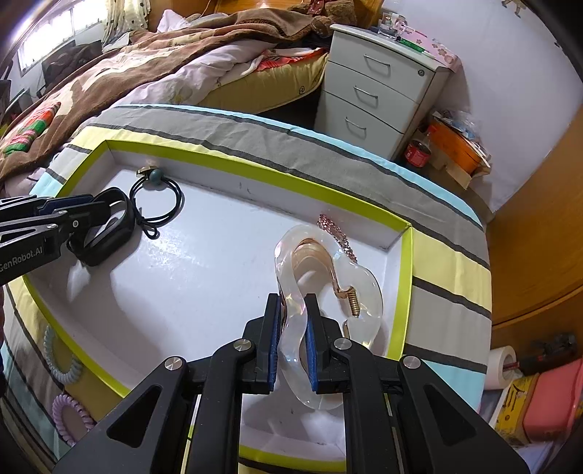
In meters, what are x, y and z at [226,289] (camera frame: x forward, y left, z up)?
(0.130, 0.038, -0.027)

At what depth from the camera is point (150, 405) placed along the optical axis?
0.154ft

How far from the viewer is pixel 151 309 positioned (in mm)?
117

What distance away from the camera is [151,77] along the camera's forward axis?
0.405m

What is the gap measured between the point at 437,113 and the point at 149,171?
1123mm

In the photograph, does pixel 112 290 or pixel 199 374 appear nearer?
pixel 199 374

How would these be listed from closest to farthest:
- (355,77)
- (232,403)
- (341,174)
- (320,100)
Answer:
1. (232,403)
2. (341,174)
3. (355,77)
4. (320,100)

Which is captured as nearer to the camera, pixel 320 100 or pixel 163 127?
pixel 163 127

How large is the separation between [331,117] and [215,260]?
904 mm

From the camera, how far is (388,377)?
0.062 m

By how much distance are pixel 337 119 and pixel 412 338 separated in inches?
35.77

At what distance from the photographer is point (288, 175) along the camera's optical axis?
13.6cm

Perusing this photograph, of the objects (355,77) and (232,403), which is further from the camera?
(355,77)

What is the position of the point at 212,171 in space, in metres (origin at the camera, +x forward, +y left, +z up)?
(0.148, 0.055, 0.053)

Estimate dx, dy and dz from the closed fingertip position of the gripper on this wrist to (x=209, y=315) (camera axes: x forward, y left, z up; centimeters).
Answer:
(-0.8, 4.8, -0.5)

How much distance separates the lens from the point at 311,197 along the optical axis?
143mm

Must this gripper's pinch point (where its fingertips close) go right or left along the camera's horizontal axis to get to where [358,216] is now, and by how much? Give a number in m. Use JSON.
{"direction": "right", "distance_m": 0.043}

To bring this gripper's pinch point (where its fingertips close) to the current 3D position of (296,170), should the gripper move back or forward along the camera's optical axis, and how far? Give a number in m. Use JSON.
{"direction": "forward", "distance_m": 0.055}

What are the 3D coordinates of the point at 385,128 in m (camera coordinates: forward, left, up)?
(0.699, -0.354, 0.431)

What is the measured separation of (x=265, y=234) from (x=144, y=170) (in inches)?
4.61

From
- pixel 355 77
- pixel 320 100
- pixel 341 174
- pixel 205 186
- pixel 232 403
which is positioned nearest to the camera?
pixel 232 403

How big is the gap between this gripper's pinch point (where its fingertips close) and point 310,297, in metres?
0.027

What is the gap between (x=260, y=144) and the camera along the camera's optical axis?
0.640ft

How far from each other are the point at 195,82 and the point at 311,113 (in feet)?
2.152

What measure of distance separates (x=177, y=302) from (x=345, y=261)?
101mm

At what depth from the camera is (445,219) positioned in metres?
0.182

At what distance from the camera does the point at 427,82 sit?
46.1cm
